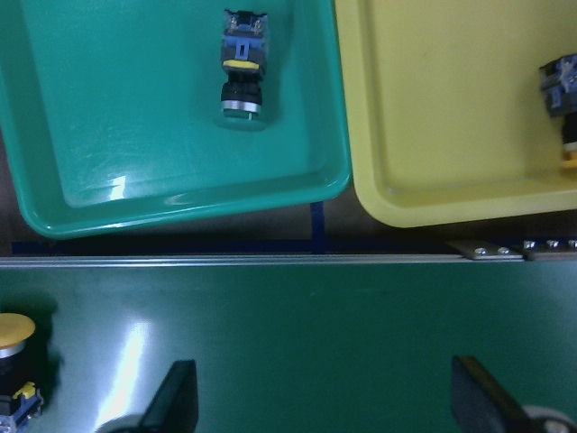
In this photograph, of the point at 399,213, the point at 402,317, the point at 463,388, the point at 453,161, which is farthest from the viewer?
the point at 453,161

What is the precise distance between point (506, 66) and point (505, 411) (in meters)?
0.274

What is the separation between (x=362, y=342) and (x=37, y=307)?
0.699 feet

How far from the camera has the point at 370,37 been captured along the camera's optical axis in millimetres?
305

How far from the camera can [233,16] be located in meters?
0.277

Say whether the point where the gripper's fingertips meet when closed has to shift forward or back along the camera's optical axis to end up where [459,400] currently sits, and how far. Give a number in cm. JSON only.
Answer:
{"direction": "back", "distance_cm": 2.2}

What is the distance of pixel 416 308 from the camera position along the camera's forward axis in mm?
266

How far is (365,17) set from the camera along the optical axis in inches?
11.84

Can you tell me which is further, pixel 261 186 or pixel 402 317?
pixel 261 186

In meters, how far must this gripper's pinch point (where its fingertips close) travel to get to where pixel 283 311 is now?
0.110

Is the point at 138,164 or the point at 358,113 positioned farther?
the point at 138,164

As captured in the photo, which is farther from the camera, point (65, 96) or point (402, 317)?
point (65, 96)

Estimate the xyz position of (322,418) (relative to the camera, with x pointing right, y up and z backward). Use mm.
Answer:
(21, -133, -277)

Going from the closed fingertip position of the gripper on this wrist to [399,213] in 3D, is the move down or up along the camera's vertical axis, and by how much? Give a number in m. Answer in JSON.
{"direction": "up", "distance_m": 0.060}

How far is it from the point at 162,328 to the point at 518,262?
0.230 metres

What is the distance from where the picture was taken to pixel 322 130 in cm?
31.3

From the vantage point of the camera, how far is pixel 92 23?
31.1 cm

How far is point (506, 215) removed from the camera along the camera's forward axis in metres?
0.294

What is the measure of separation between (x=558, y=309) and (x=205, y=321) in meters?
0.225

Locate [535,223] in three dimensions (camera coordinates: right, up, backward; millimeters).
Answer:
(190, -5, -323)

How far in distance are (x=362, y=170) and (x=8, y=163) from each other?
0.904ft

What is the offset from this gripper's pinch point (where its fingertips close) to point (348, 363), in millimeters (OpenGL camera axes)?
(26, -37, -112)

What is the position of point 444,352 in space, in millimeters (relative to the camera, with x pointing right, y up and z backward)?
(99, -87, -270)

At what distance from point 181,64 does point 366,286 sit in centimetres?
20.9

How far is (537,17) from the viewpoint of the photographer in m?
0.301

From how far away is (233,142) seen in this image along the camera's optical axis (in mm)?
320

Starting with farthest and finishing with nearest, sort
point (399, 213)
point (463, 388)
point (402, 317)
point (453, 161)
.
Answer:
1. point (453, 161)
2. point (399, 213)
3. point (402, 317)
4. point (463, 388)
